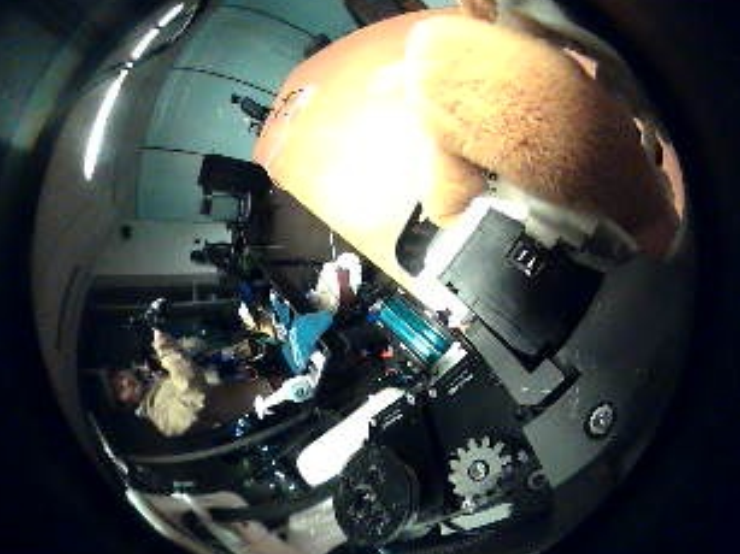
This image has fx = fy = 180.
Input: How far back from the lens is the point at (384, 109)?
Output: 517 mm
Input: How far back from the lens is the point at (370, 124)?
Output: 563 mm
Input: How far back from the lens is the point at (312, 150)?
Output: 808 mm
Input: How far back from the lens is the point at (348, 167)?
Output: 642 mm
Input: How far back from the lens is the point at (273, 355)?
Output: 809 mm
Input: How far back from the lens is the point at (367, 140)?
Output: 575 mm
